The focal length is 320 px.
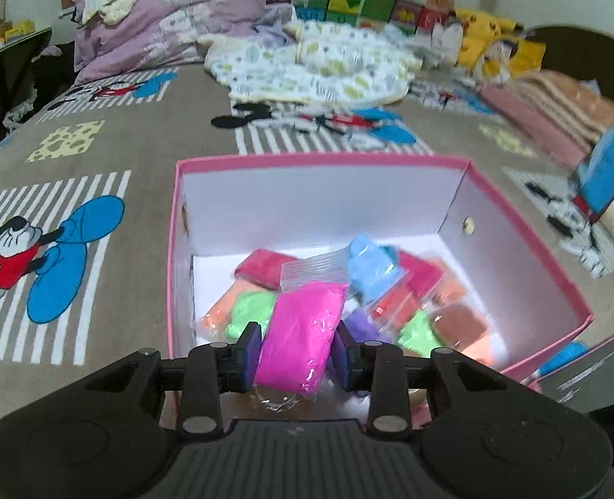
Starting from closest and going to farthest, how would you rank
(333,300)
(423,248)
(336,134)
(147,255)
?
(333,300), (147,255), (423,248), (336,134)

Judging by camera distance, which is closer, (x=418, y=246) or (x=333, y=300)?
(x=333, y=300)

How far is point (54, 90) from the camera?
3.024ft

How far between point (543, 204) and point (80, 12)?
142.1 centimetres

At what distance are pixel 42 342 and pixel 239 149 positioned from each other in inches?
14.66

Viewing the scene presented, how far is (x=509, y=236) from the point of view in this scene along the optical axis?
0.848 ft

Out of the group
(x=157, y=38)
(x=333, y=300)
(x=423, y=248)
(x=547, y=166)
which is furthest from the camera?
(x=157, y=38)

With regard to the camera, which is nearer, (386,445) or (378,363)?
(386,445)

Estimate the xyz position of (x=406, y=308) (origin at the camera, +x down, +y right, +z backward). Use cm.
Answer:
(4.9, 8.3, -26.0)

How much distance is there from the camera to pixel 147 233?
0.320m

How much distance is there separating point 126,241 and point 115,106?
474 millimetres

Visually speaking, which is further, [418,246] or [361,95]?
[361,95]

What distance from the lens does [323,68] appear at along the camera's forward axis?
2.370 feet

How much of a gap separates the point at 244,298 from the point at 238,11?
104.9cm

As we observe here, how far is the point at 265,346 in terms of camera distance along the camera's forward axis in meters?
0.140

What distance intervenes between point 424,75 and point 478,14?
0.785m

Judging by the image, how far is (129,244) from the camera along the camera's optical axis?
306 millimetres

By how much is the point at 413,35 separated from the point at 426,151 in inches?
53.84

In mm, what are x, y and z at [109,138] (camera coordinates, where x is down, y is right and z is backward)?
(-195, -344, -469)

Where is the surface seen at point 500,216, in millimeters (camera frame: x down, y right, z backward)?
(-31, 183, -267)

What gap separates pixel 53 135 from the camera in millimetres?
478

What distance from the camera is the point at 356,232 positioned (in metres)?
0.330

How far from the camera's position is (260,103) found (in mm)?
612
